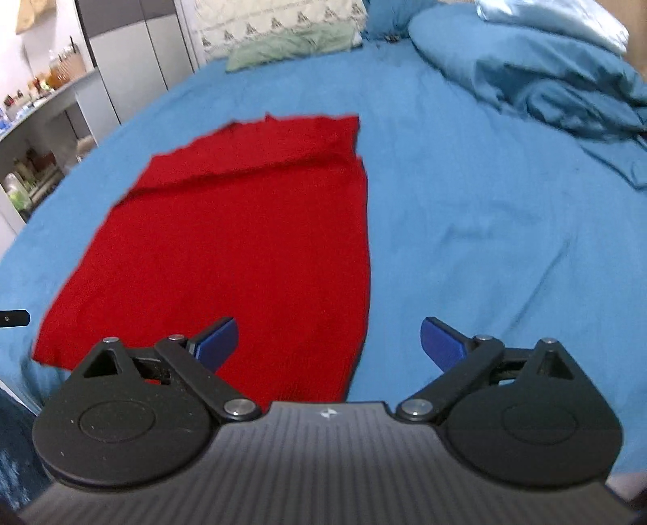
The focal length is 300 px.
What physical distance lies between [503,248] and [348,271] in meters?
0.156

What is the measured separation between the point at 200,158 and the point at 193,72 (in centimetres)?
177.2

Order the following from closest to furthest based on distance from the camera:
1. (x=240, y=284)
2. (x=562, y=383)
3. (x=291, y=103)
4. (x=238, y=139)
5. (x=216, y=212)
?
(x=562, y=383) → (x=240, y=284) → (x=216, y=212) → (x=238, y=139) → (x=291, y=103)

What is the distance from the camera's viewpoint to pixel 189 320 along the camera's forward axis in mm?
266

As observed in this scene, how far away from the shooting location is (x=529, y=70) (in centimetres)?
40.9

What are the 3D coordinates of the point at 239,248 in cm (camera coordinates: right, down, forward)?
(-10.0, -0.4, 32.3)

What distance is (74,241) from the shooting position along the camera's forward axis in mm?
406

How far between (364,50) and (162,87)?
115.9 centimetres

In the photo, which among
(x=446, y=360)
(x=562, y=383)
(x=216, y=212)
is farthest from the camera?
(x=216, y=212)

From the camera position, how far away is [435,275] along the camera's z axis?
0.851ft

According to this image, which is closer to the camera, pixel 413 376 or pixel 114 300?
pixel 413 376

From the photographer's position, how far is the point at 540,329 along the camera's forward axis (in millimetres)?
192

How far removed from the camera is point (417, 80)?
2.159ft

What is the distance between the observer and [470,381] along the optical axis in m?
0.065

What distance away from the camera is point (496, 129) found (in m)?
0.427

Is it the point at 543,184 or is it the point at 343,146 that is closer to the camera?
the point at 543,184

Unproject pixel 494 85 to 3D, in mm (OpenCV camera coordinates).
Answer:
(329, -334, 463)

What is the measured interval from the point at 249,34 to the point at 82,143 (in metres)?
1.110

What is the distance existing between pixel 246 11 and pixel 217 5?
206mm

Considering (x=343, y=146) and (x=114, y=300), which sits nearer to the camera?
(x=114, y=300)

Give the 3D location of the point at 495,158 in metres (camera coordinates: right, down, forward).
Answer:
(0.239, -0.135, 0.370)

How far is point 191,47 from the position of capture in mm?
1563

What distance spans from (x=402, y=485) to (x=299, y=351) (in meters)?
0.196
